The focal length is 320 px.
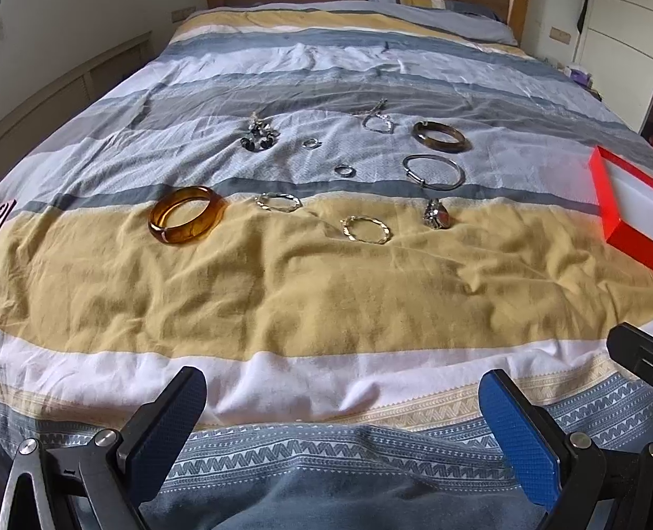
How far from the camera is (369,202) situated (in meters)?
0.296

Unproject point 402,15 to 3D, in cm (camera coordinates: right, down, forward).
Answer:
(33.6, -118.7, 115.5)

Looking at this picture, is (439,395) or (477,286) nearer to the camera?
(439,395)

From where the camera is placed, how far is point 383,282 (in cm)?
21.6

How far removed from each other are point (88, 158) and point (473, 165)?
0.548m

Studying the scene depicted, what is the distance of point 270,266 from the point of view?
244mm

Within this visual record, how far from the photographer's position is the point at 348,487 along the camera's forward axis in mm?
118

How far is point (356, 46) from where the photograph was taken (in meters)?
0.812

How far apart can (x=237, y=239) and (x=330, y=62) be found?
1.969 ft

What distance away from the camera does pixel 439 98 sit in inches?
19.65

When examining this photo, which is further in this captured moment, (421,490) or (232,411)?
(232,411)

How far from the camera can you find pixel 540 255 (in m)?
0.254

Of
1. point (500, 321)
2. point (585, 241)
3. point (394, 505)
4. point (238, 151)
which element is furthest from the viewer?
point (238, 151)

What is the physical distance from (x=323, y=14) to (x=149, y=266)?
1.402m

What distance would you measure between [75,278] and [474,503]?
0.360 m

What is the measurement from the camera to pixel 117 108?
541 mm

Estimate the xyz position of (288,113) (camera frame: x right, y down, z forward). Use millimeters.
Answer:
(-58, -222, 434)

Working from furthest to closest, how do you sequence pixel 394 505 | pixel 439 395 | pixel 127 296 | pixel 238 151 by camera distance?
pixel 238 151
pixel 127 296
pixel 439 395
pixel 394 505

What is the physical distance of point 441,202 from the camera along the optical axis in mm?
296

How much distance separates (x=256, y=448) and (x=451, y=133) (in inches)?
17.04

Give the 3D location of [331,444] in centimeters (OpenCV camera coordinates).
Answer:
(0.1, 8.4, 13.4)

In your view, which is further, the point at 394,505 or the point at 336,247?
the point at 336,247

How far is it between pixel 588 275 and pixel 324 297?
25.5 centimetres
